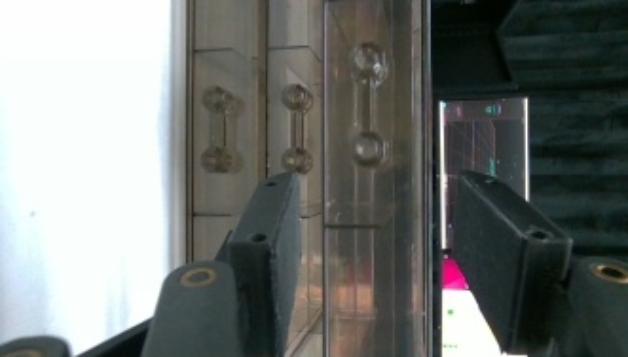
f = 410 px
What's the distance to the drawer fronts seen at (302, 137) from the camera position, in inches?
The drawer fronts seen at (302, 137) sits about 6.5 inches away.

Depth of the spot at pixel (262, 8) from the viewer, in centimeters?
I'd estimate 17.3 centimeters.

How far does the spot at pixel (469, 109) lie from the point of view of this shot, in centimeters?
149.5 centimeters or so.

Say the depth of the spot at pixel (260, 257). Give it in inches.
The spot at pixel (260, 257) sits about 2.9 inches away.

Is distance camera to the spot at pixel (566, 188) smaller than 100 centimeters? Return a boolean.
false

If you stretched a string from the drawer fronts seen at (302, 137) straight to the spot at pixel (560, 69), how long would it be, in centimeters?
They're about 194.3 centimeters apart.

